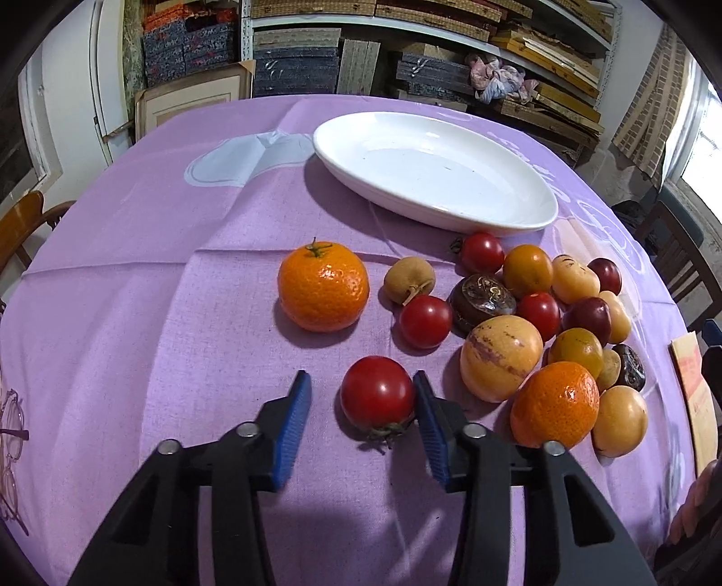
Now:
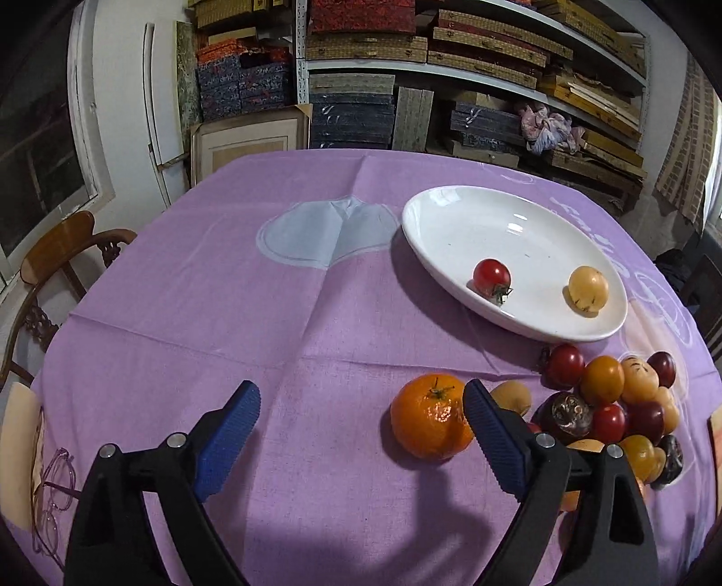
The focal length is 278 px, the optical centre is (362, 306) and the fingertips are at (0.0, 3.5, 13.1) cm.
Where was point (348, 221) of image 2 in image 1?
[270, 147]
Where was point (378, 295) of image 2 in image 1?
[286, 198]
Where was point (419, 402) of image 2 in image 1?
[297, 263]
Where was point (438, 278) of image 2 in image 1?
[344, 179]
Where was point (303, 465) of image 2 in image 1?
[200, 346]
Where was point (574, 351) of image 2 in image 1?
[491, 239]
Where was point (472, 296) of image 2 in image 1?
[376, 189]
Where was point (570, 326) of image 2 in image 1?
[485, 215]
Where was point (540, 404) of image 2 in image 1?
[451, 289]
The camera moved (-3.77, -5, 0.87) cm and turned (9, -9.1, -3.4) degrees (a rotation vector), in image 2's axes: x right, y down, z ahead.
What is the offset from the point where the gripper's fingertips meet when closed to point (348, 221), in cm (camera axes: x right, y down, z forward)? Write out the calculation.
Match in image 1: (270, 147)
Lens distortion: too large to triangulate
Estimated depth ≈ 32.5 cm
Right of the camera ≈ -1.7 cm
Down from the camera ≈ -10.4 cm
From the fingertips = (right, down, depth) - fingertips = (-1.7, -10.4, 32.5) - (0.0, 3.5, 13.1) = (-1.7, -13.9, 19.4) cm
Between the fingers? no
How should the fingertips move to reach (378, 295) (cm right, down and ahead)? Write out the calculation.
Match in image 1: (286, 198)
Lens distortion: too large to triangulate
Estimated depth ≈ 23.4 cm
Right of the camera = (x - centre x) × depth / focal length = (378 - 362) × 23.4 / 278 = 1.3 cm
Down from the camera = (y - centre y) × depth / focal length = (295 - 306) × 23.4 / 278 = -0.9 cm
From the fingertips = (right, down, depth) - fingertips = (1.3, -0.9, 23.4) - (0.0, 3.5, 13.1) = (1.3, -4.4, 10.3) cm
Between the fingers? no
